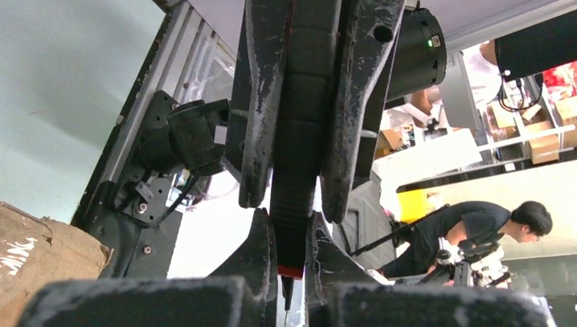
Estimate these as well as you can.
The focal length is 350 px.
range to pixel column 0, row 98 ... 0.360 metres.
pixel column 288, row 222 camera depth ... 0.132 metres.
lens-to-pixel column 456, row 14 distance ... 0.623 metres.
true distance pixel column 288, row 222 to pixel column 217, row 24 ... 0.626 metres.
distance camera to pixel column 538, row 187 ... 3.780 metres.
